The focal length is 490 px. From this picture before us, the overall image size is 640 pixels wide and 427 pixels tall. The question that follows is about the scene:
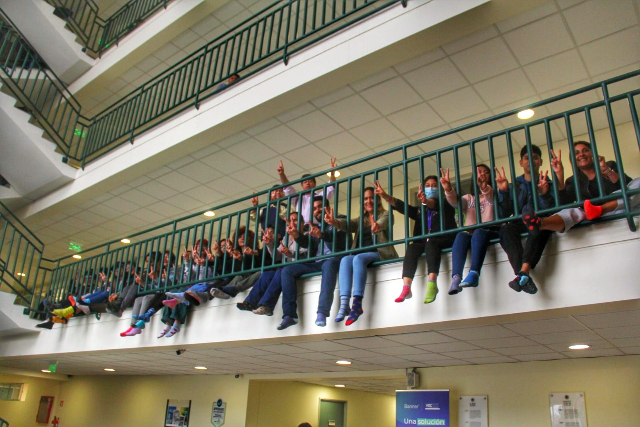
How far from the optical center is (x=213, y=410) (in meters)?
8.91

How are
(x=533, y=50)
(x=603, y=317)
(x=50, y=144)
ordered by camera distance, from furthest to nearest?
1. (x=50, y=144)
2. (x=533, y=50)
3. (x=603, y=317)

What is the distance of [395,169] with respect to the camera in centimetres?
727

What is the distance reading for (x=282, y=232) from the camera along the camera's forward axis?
17.2 feet

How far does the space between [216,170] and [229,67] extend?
1.76 m

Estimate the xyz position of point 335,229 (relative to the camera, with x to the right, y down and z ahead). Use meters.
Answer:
(0.13, 0.14, 4.24)

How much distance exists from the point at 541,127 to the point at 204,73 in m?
5.67

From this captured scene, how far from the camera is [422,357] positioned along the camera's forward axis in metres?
5.56

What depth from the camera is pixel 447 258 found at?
3.62 m

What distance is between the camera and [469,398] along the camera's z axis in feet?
19.8

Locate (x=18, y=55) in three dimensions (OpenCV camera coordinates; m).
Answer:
(-4.87, -2.54, 7.83)

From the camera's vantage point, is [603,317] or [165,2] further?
[165,2]

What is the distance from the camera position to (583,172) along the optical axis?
3.54 metres

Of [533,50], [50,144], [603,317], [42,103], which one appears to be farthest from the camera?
[42,103]

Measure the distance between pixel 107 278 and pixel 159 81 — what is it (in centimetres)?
320

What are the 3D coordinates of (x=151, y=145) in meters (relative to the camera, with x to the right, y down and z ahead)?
(-2.48, -1.00, 7.13)

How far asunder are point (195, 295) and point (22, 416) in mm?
9962

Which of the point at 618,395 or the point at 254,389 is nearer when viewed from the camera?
the point at 618,395

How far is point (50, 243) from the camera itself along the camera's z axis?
36.0ft

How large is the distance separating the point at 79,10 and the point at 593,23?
9.79 meters

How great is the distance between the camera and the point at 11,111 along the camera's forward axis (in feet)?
25.8

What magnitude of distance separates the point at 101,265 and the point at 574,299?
232 inches

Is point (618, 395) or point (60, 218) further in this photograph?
point (60, 218)
